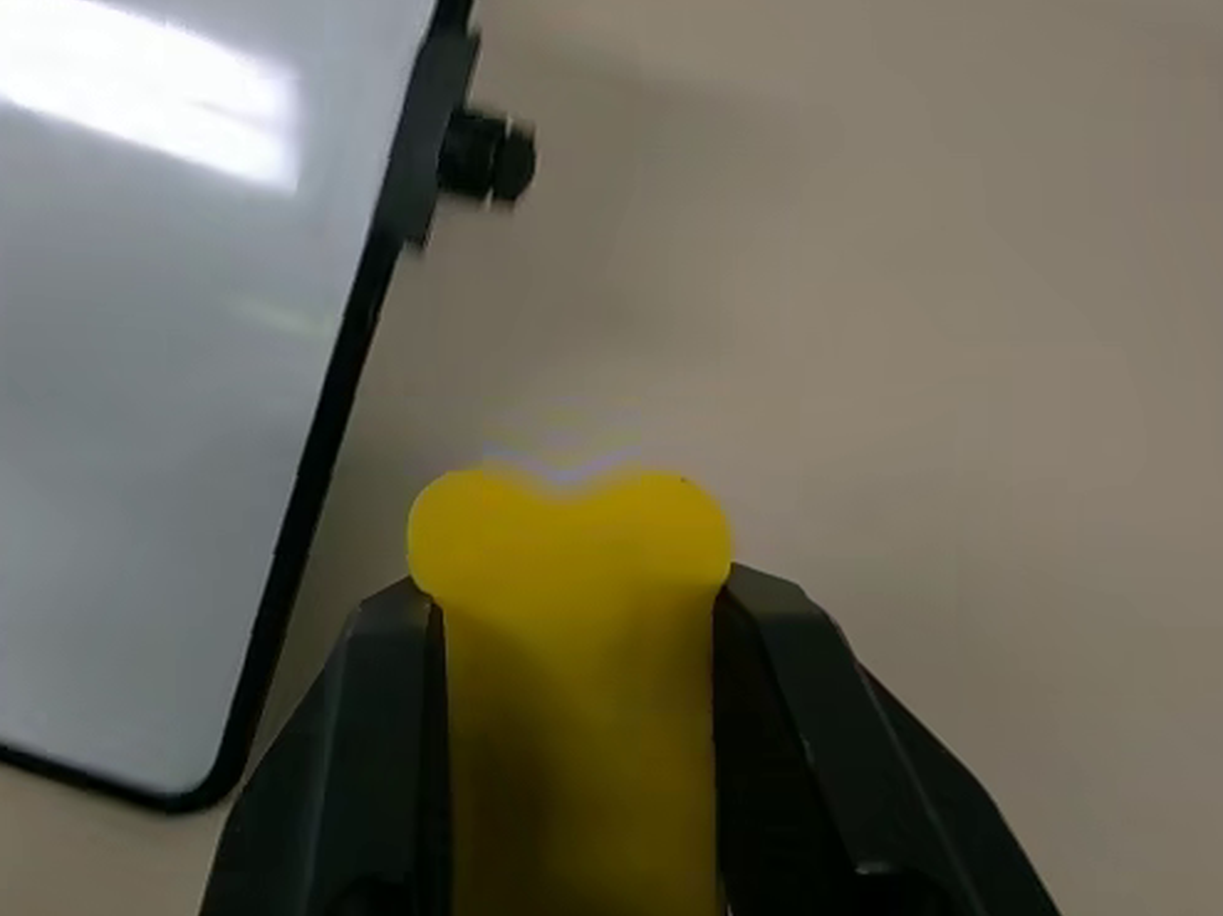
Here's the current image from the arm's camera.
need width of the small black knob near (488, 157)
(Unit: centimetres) Best guess: 1.6 centimetres.
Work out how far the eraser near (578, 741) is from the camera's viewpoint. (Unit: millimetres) Around 88 millimetres.
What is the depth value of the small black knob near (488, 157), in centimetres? The camera is 15.5 centimetres from the small black knob near (488, 157).
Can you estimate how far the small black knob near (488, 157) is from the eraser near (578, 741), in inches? Roughly 4.0 inches in a straight line.
